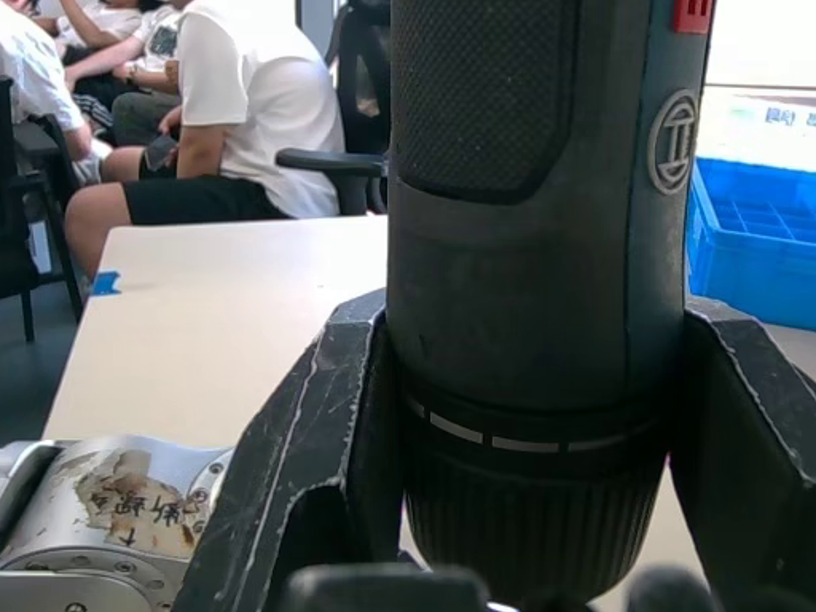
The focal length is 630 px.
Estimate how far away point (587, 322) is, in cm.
6.7
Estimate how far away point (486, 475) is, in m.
0.075
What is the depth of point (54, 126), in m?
1.361
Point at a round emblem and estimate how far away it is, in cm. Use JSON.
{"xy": [671, 136], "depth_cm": 6.4}
